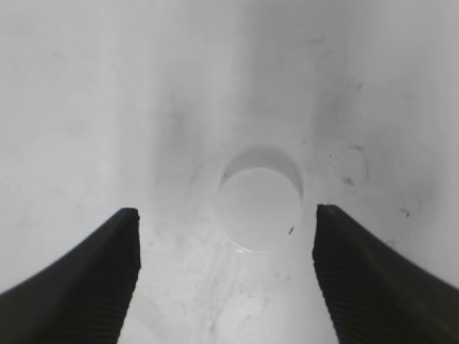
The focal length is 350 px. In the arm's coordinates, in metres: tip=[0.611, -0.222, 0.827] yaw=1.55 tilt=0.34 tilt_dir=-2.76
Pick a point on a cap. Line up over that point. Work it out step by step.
Cap: pixel (259, 208)
Spot straight below the gripper: (238, 204)
Error right in the picture ~ 0.010 m
Error up in the picture ~ -0.002 m
Picture right, in the arm's axes = (cos(yaw), sin(yaw)) = (cos(1.55), sin(1.55)) = (0.021, 1.000)
Picture up, in the arm's axes = (-sin(yaw), cos(yaw)) = (-1.000, 0.021)
Move = error right * picture right + error up * picture up = 0.010 * (0.021, 1.000) + (-0.002) * (-1.000, 0.021) = (0.002, 0.010) m
Goal = tip + move = (0.611, -0.222) + (0.002, 0.010) = (0.613, -0.212) m
Length of the move = sqrt(0.002**2 + 0.010**2) = 0.010 m
Lined up to begin with (within 0.02 m)? 0.010 < 0.02, so yes
